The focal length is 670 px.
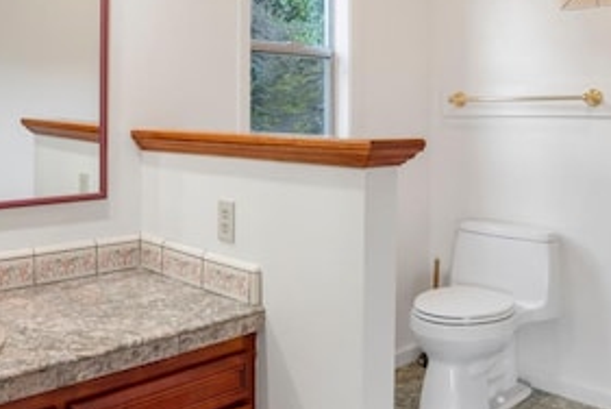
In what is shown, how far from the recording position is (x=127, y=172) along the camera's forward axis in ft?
7.20

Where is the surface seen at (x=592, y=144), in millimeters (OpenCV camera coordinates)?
(1243, -279, 3062)

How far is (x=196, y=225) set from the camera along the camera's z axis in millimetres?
2056

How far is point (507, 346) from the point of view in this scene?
3194 millimetres

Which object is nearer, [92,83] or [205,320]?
[205,320]

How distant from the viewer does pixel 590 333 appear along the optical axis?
3.16 metres

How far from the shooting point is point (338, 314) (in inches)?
67.1

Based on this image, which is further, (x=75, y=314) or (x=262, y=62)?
(x=262, y=62)

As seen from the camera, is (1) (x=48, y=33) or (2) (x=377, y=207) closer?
(2) (x=377, y=207)

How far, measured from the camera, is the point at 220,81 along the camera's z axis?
248 cm

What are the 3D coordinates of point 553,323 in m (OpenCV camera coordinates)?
(1.11, 0.52, 3.26)

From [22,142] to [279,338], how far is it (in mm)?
957

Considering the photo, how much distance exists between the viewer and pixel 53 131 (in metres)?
2.02

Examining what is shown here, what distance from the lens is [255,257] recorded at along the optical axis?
6.15ft

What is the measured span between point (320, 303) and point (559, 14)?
207cm

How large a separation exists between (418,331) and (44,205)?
63.1 inches

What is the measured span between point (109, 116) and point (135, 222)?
372 mm

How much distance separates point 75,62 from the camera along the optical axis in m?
2.03

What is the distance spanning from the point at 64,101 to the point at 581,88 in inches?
88.5

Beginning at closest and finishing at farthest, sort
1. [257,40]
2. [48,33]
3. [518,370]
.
1. [48,33]
2. [257,40]
3. [518,370]

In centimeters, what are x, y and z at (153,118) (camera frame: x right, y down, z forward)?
(-54, -30, 226)

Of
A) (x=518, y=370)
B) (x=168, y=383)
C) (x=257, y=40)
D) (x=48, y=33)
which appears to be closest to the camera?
(x=168, y=383)

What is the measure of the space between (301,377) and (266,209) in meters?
0.44
